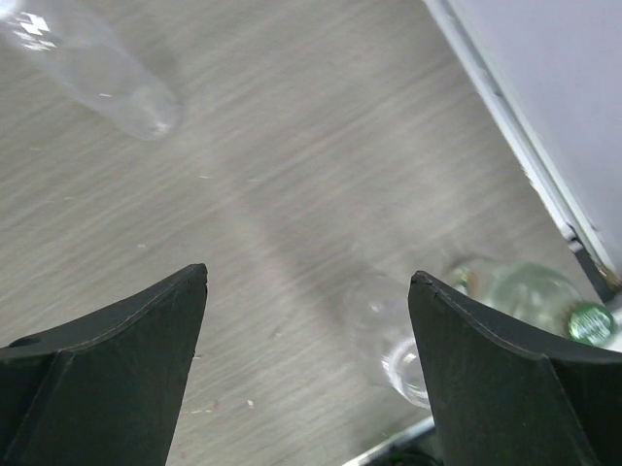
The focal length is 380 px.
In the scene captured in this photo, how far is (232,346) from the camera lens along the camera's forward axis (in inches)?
14.94

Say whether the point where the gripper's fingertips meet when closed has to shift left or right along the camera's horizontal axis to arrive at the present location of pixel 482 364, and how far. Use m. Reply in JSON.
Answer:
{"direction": "right", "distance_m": 0.041}

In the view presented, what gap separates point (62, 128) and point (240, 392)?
0.328 metres

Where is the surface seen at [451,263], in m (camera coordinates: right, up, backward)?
(0.137, -0.031, -0.374)

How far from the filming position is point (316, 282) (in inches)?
14.89

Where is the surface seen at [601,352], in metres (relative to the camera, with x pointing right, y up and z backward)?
(0.055, -0.023, -0.072)

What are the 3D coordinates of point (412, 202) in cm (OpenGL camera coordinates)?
(9.9, 3.0, -37.7)

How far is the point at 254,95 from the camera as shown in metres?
0.385

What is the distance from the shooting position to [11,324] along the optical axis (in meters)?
0.388

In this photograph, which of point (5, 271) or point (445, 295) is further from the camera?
point (5, 271)

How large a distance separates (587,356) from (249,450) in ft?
1.257

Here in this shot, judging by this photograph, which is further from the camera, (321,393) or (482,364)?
(321,393)

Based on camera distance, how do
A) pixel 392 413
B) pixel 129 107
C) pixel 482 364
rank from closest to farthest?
pixel 482 364 → pixel 129 107 → pixel 392 413

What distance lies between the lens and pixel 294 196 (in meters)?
0.381

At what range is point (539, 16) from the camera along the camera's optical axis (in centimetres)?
31.6

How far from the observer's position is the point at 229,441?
37.7 cm

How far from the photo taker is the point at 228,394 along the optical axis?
0.378 m

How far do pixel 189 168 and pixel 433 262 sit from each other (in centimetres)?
26.3

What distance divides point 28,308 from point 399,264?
0.382 metres

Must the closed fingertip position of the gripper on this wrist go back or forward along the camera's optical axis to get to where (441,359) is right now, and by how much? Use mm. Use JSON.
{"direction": "back", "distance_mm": 39}

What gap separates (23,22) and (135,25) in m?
0.209

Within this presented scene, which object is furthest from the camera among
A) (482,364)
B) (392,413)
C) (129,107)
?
(392,413)

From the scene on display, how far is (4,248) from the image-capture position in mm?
390

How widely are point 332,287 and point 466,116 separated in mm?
216

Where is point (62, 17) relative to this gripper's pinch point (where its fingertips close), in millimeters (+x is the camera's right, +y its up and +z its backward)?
(-146, 146, -75)

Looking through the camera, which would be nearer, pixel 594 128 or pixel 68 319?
pixel 594 128

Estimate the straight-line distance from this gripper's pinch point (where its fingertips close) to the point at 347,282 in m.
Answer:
0.233
